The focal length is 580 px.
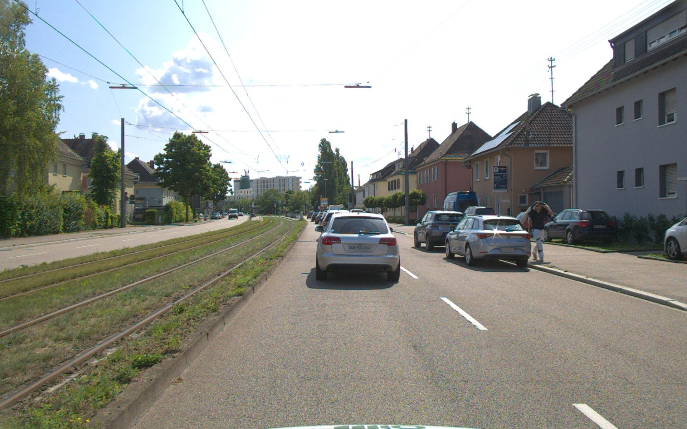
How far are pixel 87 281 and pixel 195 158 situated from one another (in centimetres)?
6908

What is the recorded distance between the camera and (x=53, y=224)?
4259 centimetres

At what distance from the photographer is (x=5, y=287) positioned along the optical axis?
37.3ft

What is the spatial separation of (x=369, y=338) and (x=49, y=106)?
4016 centimetres

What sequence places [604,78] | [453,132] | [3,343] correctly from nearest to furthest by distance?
[3,343] < [604,78] < [453,132]

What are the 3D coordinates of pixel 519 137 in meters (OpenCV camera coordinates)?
(11.97, -4.92, 40.67)

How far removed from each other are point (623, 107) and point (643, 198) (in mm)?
4212

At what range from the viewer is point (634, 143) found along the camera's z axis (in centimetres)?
2489

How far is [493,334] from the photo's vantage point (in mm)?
7239

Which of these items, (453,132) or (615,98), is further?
(453,132)

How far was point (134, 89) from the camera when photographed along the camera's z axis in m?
34.8

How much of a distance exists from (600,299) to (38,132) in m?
37.7

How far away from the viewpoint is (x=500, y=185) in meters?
41.6

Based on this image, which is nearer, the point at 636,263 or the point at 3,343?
the point at 3,343

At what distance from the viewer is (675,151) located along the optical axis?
2206 centimetres

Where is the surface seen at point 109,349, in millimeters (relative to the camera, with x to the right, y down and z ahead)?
(-2545, 1406, 6141)

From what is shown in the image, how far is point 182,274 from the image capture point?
13.4 meters

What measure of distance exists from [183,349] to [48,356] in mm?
1332

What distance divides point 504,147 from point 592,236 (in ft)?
57.9

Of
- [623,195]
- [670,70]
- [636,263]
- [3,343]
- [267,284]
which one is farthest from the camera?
[623,195]

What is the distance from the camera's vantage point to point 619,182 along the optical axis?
26283 millimetres

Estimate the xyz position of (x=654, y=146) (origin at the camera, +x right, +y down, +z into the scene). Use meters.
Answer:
(12.37, -2.50, 23.41)
